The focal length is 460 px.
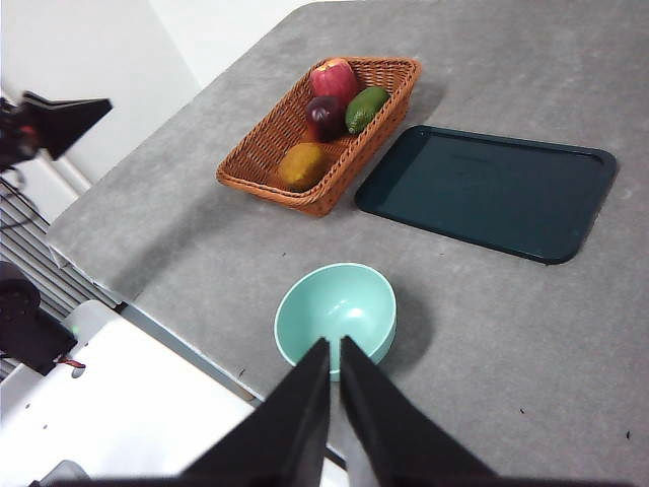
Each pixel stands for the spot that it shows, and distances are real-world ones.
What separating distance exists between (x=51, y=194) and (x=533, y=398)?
4.931ft

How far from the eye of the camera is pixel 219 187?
721 millimetres

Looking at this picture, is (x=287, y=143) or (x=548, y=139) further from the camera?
(x=287, y=143)

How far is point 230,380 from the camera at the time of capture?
0.495 m

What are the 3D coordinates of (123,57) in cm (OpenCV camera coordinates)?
(-62.3, -55.0, 136.7)

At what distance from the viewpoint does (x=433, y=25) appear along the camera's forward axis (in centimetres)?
82.8

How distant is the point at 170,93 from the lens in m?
1.502

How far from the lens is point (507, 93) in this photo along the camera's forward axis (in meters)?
0.638

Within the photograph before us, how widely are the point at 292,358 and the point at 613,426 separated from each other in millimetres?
262

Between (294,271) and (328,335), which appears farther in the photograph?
(294,271)

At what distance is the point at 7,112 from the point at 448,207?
0.466 metres

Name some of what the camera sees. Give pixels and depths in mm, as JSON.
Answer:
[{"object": "dark tray", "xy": [487, 189], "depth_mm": 534}, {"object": "desk", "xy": [507, 335], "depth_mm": 419}, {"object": "wicker basket", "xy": [266, 176], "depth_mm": 684}, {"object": "yellow-brown fruit", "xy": [302, 165], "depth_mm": 601}]

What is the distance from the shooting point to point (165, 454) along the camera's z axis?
45.4cm

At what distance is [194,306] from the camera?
57.1cm

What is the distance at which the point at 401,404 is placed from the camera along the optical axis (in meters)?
0.086

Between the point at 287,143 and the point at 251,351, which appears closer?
the point at 251,351

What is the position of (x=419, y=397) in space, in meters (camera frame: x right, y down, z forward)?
(0.077, 0.138, 0.409)

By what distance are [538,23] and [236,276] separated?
606 millimetres
